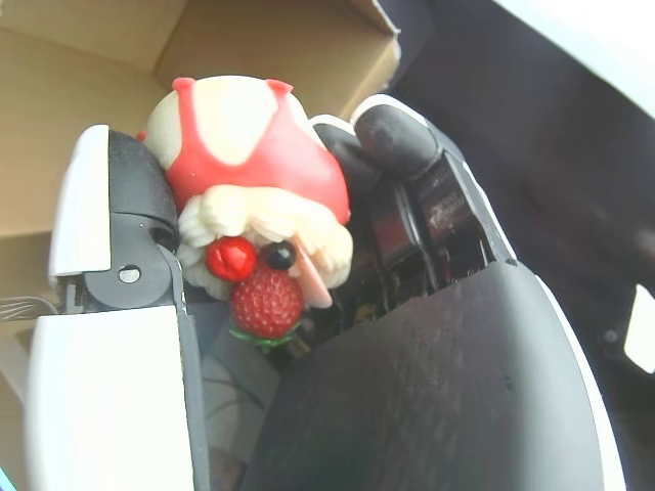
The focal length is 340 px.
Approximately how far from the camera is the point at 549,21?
0.956 ft

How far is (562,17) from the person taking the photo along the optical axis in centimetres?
27.9
